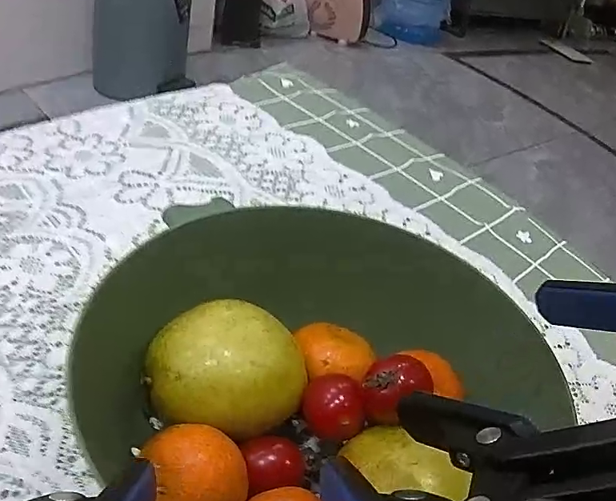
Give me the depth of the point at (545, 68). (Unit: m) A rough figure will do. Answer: 2.5
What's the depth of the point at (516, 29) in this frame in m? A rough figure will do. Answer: 3.0
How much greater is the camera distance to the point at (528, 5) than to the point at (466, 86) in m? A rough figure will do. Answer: 0.8
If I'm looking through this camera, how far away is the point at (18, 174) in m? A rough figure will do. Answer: 0.4
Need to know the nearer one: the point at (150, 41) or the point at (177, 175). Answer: point at (177, 175)
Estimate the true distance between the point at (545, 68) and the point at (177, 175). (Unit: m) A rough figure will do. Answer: 2.5
